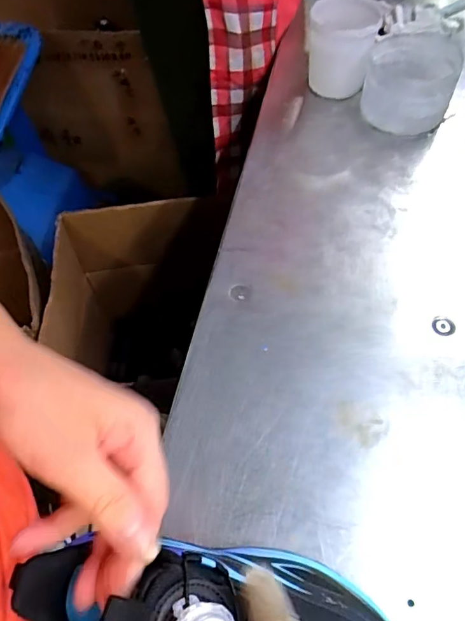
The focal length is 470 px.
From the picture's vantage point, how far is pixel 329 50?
21.03 inches

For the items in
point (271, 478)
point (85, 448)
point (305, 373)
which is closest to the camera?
point (85, 448)

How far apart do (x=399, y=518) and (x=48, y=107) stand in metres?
1.230

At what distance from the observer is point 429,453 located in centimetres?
34.4

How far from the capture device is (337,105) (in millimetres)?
558

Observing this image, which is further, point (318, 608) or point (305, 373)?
point (305, 373)

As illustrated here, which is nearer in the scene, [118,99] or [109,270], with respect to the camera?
[109,270]

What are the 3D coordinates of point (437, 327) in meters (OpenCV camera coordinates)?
(0.173, 0.014, 0.398)

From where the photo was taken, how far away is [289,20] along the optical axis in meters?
0.639

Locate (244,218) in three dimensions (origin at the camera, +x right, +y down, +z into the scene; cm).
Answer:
(1.2, -9.1, 47.4)

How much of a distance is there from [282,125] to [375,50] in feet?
0.415

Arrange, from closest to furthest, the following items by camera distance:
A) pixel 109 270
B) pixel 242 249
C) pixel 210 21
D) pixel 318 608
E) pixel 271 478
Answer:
1. pixel 318 608
2. pixel 271 478
3. pixel 242 249
4. pixel 210 21
5. pixel 109 270

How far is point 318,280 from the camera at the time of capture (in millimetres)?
427

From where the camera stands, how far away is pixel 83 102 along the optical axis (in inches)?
45.61

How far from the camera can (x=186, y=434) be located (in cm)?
36.3

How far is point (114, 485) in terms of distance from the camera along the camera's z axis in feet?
0.670

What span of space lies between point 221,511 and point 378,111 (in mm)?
436

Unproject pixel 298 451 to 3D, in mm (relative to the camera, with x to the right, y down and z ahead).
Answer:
(49, 104, 346)

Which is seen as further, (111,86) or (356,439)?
(111,86)

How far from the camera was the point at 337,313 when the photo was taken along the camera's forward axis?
40.8 centimetres

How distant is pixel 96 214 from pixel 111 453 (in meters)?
0.639

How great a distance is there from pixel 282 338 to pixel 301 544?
0.519 feet

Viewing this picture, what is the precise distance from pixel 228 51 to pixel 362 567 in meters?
0.585
